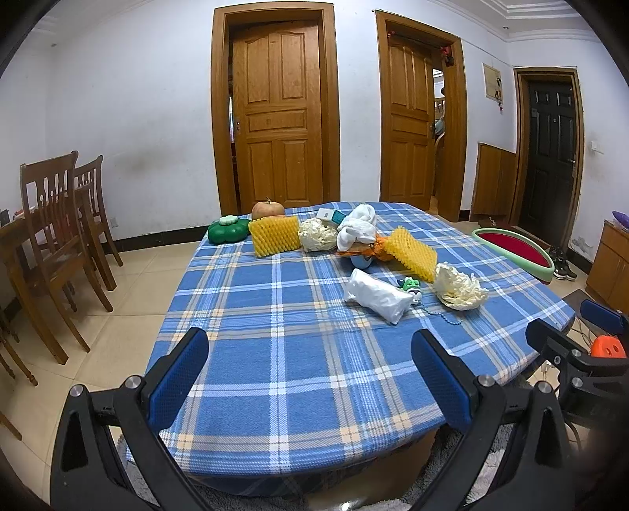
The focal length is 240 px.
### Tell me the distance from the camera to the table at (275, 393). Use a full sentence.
The estimated depth of the table at (275, 393) from the camera is 161 mm.

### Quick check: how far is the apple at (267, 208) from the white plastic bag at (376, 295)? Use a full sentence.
The Euclidean distance from the apple at (267, 208) to the white plastic bag at (376, 295) measures 279 mm.

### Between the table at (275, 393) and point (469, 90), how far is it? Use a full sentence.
The real-world distance between point (469, 90) and the table at (275, 393) is approximately 2760 mm.

